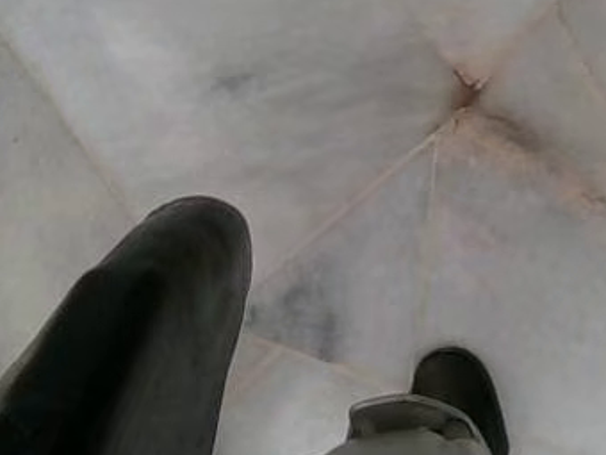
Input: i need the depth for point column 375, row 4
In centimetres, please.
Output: 59.8 cm
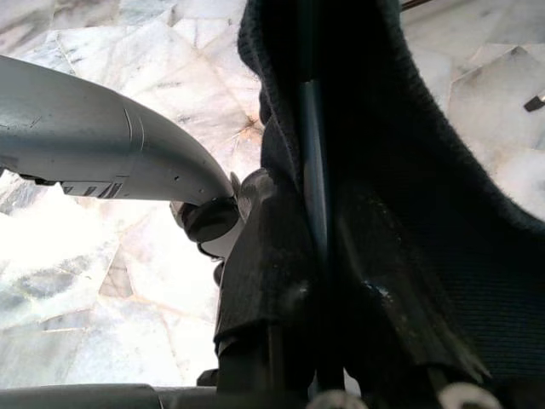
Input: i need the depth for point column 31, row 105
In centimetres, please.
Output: 21.7 cm
